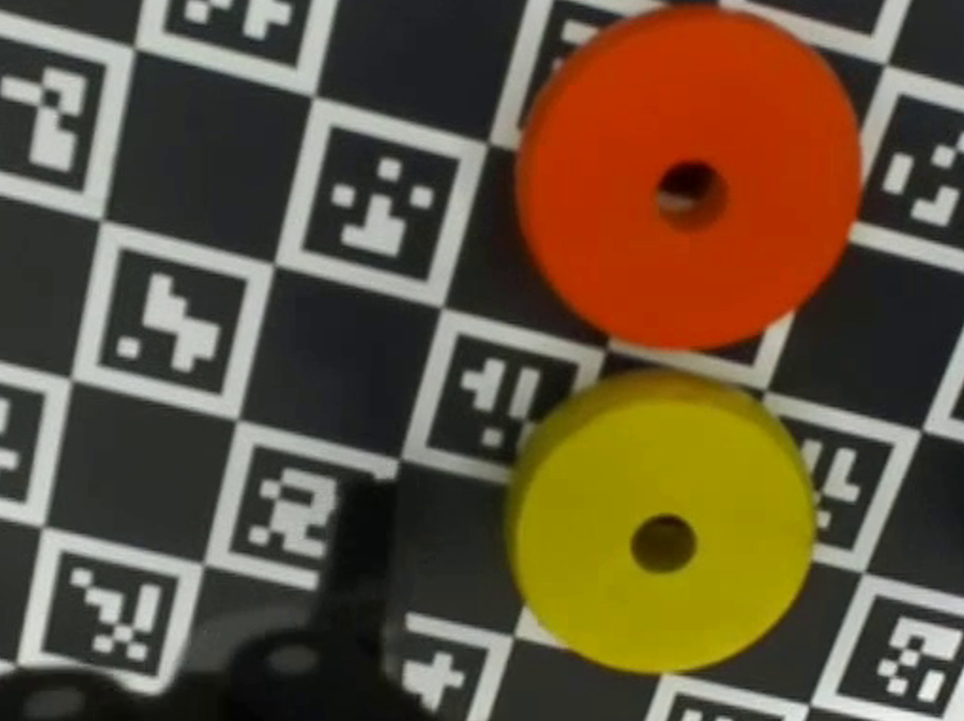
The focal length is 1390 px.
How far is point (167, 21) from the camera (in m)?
0.15
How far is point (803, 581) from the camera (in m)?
0.17
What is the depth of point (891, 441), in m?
0.17
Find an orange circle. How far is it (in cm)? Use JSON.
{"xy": [620, 137], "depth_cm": 14.6}
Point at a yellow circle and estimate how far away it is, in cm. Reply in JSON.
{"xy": [593, 477], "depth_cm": 15.9}
